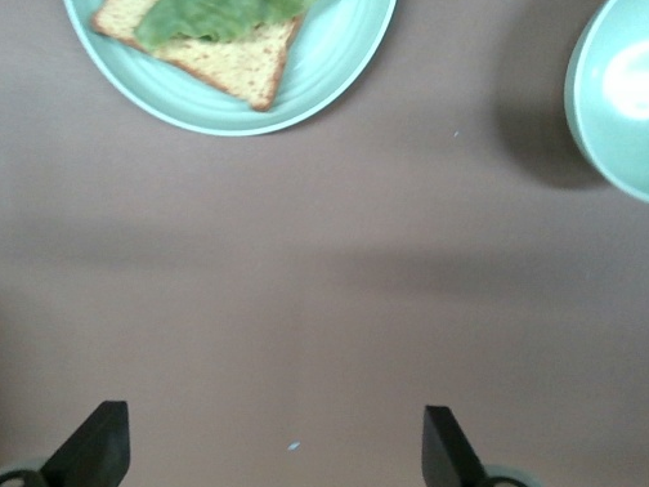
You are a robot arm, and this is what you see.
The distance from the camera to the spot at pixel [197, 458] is 40.1 centimetres.
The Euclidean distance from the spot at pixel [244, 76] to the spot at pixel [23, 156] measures 17.0 centimetres.
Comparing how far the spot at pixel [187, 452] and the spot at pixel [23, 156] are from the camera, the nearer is the spot at pixel [23, 156].
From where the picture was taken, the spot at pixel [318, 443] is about 39.3 centimetres away.
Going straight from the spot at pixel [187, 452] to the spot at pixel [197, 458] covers 0.9 centimetres.
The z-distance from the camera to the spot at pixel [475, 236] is 34.5 centimetres.
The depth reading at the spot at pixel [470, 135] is 32.6 centimetres.
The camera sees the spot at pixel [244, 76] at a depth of 29.6 centimetres.
